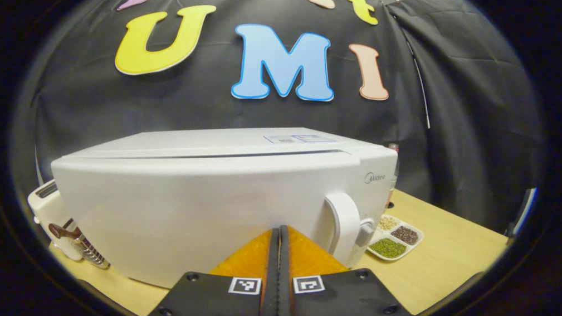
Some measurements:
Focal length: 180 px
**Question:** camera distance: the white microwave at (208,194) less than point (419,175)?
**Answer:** Yes

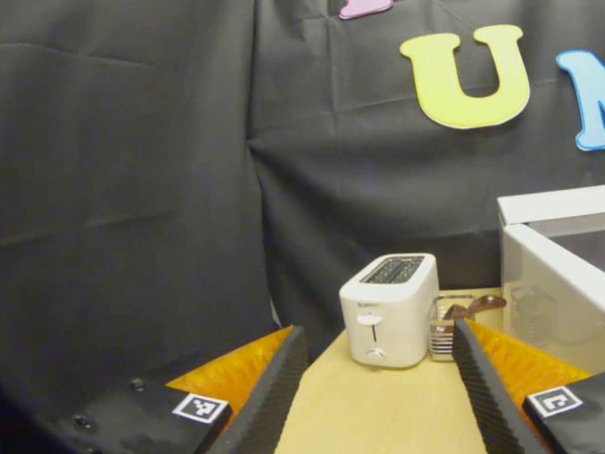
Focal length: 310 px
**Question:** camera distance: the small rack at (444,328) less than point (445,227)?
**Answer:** Yes

